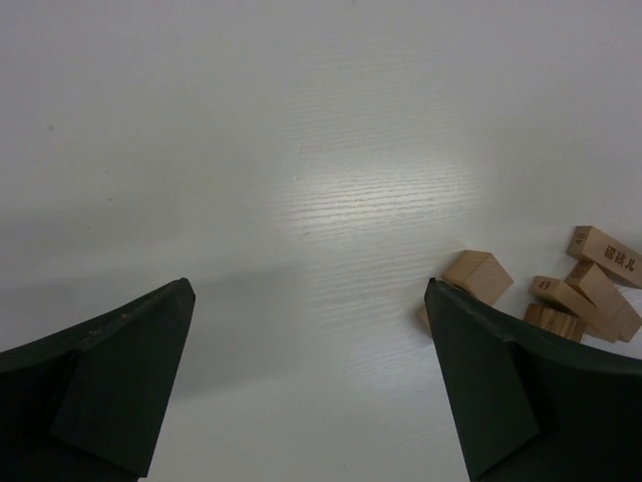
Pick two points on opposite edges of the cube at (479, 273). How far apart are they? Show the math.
True span ~ 4.2 cm
Edges: (454, 260), (508, 289)
Apparent span = sqrt((508 - 454)**2 + (289 - 260)**2) = 61 px
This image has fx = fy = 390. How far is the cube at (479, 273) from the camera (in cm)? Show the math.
Distance from the camera = focal length * true span / apparent span = 390 * 4.2 / 61 = 26.9 cm
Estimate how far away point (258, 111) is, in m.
0.261
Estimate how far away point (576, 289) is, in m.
0.319
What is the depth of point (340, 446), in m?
0.283
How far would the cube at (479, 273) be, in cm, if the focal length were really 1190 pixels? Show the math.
Distance from the camera = focal length * true span / apparent span = 1190 * 4.2 / 61 = 81.9 cm
